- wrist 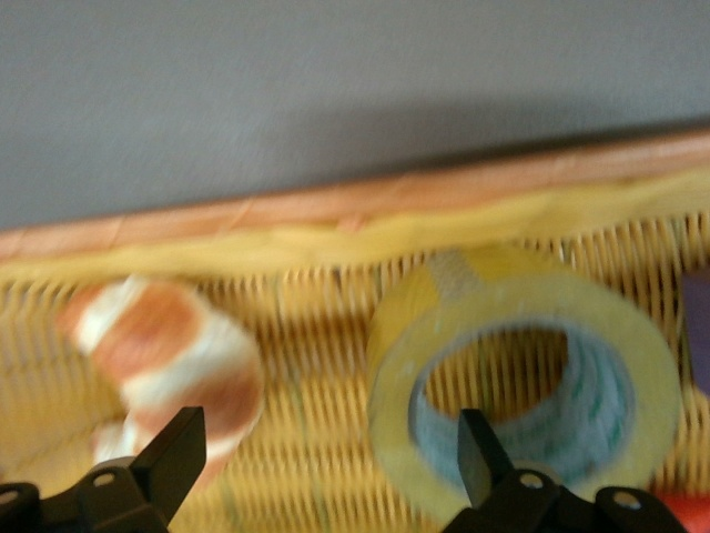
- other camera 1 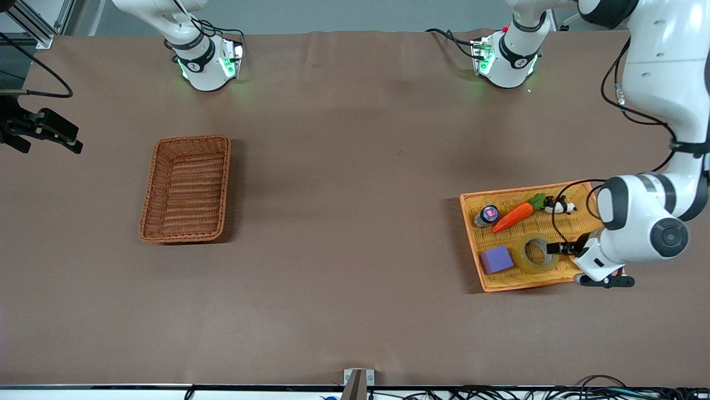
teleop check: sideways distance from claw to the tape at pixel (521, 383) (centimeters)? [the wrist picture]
Right: 9 centimeters
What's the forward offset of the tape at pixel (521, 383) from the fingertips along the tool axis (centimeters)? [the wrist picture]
5 centimeters
